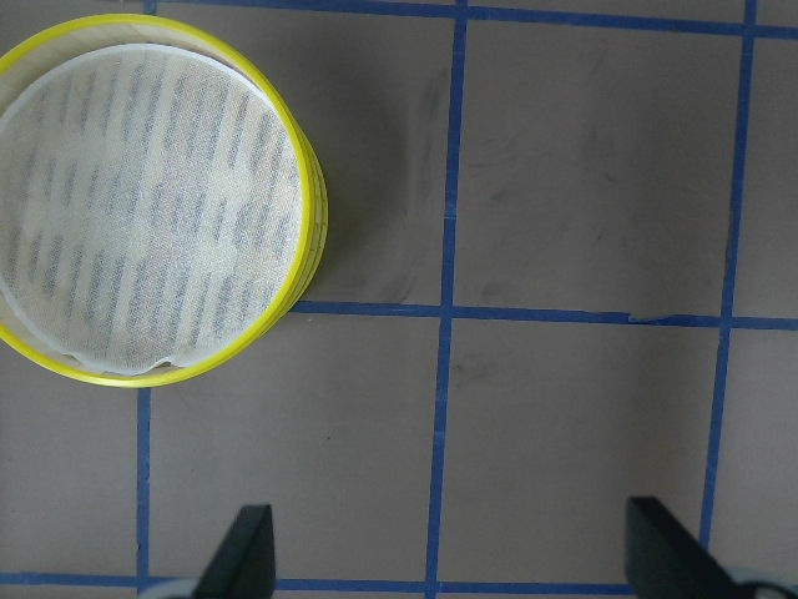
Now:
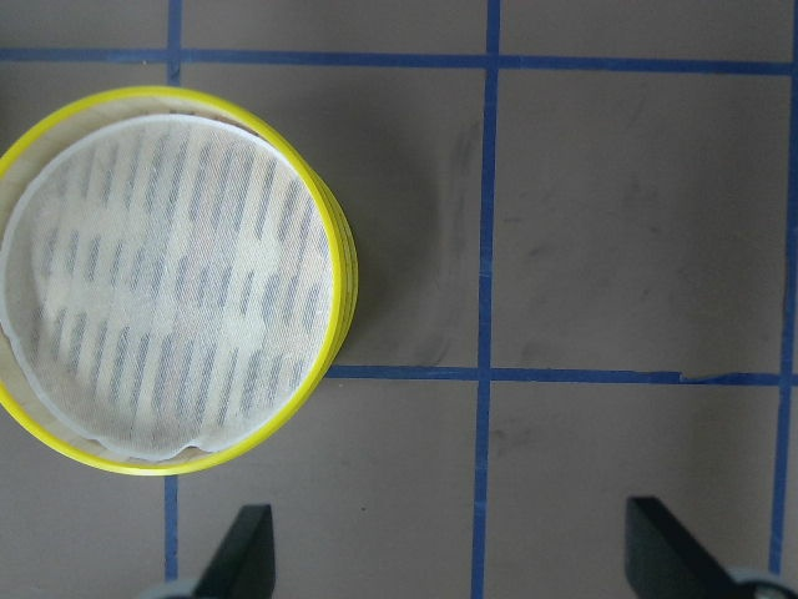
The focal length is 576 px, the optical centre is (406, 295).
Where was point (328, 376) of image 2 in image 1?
[298, 310]
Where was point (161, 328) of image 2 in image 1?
[136, 252]
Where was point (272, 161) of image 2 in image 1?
[245, 93]
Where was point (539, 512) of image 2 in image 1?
[494, 442]
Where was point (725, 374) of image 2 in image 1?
[670, 317]
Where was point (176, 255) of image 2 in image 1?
[152, 181]
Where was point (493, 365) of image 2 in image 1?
[455, 303]
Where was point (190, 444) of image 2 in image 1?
[163, 361]
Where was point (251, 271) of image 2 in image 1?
[224, 199]
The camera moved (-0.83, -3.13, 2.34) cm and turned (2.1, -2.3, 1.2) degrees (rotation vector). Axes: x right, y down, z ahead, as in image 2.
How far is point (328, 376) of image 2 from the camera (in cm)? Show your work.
Match in image 1: (298, 310)
Lens distortion: small
With the camera's turn undone = (298, 310) rotated by (-2.1, 2.3, -1.2) degrees = (322, 333)
Disparity in y = 333 − 376 = -43 px
Pixels from centre = 333 − 295 = 38 px
Depth = (focal length × move down − pixels from centre × move ahead) / disparity = (576 × (-3.13) − 38 × 2.34) / (-43) = (-1802.88 − 88.92) / (-43) = -1891.8 / (-43) = 44.0 cm
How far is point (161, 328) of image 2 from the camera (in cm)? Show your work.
Match in image 1: (136, 252)
Lens distortion: small
With the camera's turn undone = (136, 252) rotated by (-2.1, 2.3, -1.2) degrees = (164, 279)
Disparity in y = 279 − 328 = -49 px
Pixels from centre = 279 − 295 = -16 px
Depth = (focal length × move down − pixels from centre × move ahead) / disparity = (576 × (-3.13) − (-16) × 2.34) / (-49) = (-1802.88 − (-37.44)) / (-49) = -1765.44 / (-49) = 36.0 cm
